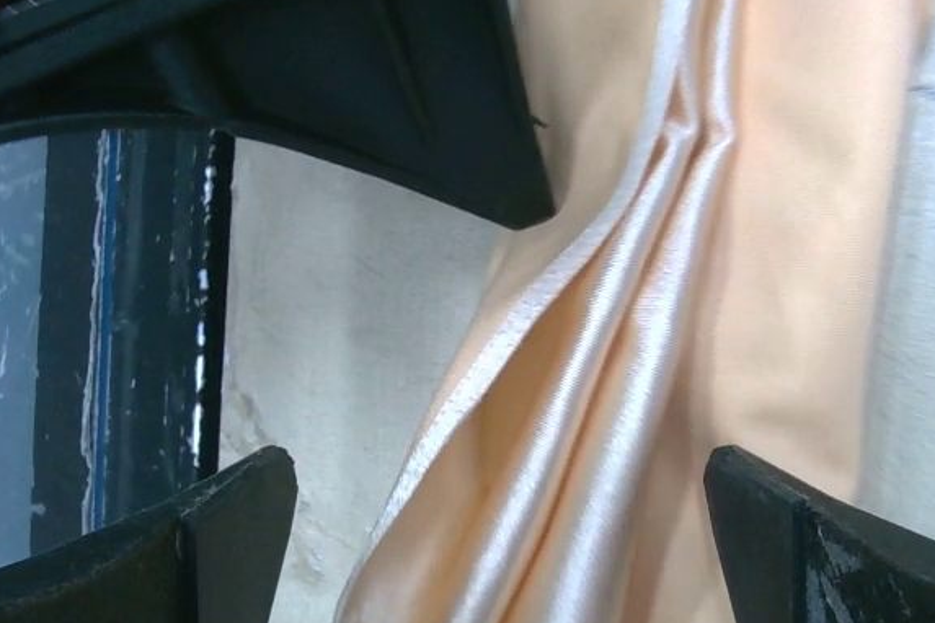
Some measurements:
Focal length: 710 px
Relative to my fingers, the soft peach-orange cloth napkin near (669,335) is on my right.
